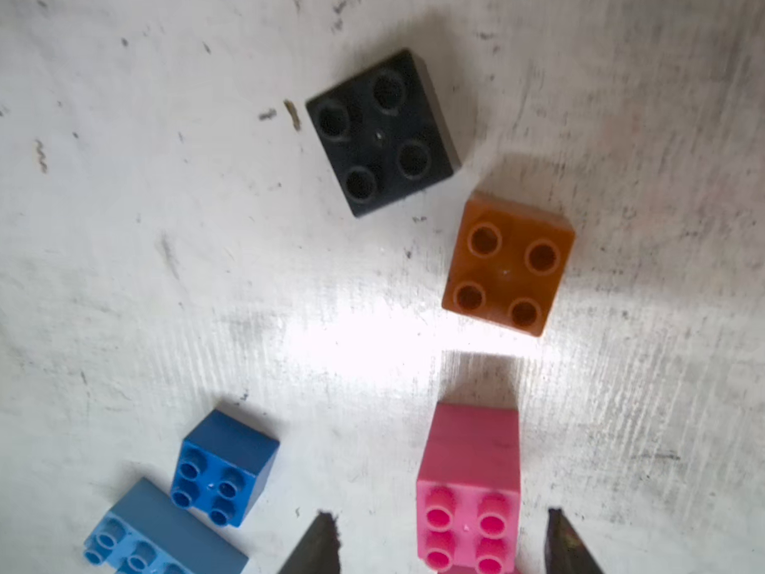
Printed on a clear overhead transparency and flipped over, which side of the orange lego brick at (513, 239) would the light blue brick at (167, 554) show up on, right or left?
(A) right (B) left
(A)
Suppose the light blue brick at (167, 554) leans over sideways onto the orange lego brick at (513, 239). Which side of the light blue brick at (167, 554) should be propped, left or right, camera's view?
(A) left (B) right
(B)
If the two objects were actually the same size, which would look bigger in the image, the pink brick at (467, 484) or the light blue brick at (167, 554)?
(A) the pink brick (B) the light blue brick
(A)
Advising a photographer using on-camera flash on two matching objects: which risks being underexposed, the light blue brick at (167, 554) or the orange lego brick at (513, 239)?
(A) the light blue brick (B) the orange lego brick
(A)
